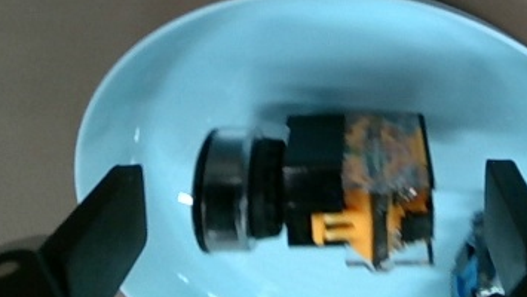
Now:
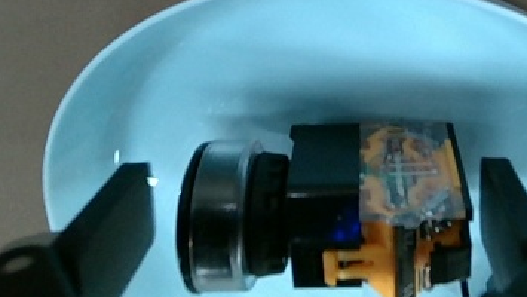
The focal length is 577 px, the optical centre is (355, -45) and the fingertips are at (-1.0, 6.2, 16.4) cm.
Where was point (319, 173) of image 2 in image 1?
[309, 153]
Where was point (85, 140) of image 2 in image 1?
[114, 125]
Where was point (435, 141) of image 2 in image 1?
[408, 129]
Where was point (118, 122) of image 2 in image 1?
[142, 110]
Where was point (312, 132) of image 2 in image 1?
[305, 121]
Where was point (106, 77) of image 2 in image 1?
[132, 73]
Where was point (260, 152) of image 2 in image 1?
[261, 137]
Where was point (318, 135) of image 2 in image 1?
[310, 124]
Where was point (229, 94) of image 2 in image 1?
[236, 87]
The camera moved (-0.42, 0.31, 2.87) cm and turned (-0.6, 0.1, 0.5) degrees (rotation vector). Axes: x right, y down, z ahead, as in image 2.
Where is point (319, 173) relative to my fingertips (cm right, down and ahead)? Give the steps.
In image 1: (309, 153)
Lens distortion: small
Without the rotation = (309, 153) rotated by (0.6, -0.1, -0.5) degrees = (310, 147)
Disparity in y = 147 - 173 = -26 px
Pixels from centre = 147 - (-45) = 192 px
Depth = (focal length * move down - pixels from centre * move ahead) / disparity = (577 * 0.31 - 192 * 2.87) / (-26) = (178.87 - 551.04) / (-26) = -372.17 / (-26) = 14.3 cm
Right of the camera = (x - centre x) * depth / focal length = (319 - 355) * 14.3 / 577 = -0.9 cm
Down from the camera = (y - centre y) * depth / focal length = (173 - (-45)) * 14.3 / 577 = 5.4 cm
From the fingertips = (right, down, depth) - fingertips = (-0.9, 5.4, 14.3) - (-1.0, 6.2, 16.4) = (0.1, -0.8, -2.1) cm
Would closing now pinch that exact spot? yes
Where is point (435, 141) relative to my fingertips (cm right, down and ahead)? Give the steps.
In image 1: (408, 129)
Lens distortion: small
Without the rotation = (408, 129) rotated by (0.6, -0.1, -0.5) degrees = (408, 122)
Disparity in x = 408 - 435 = -27 px
Pixels from centre = 408 - 355 = 53 px
Depth = (focal length * move right - pixels from centre * move ahead) / disparity = (577 * (-0.42) - 53 * 2.87) / (-27) = (-242.34 - 152.11) / (-27) = -394.45 / (-27) = 14.6 cm
Right of the camera = (x - centre x) * depth / focal length = (435 - 355) * 14.6 / 577 = 2.0 cm
Down from the camera = (y - centre y) * depth / focal length = (141 - (-45)) * 14.6 / 577 = 4.7 cm
From the fingertips = (right, down, depth) - fingertips = (2.0, 4.7, 14.6) - (-1.0, 6.2, 16.4) = (3.0, -1.5, -1.8) cm
Would closing now pinch that exact spot? maybe
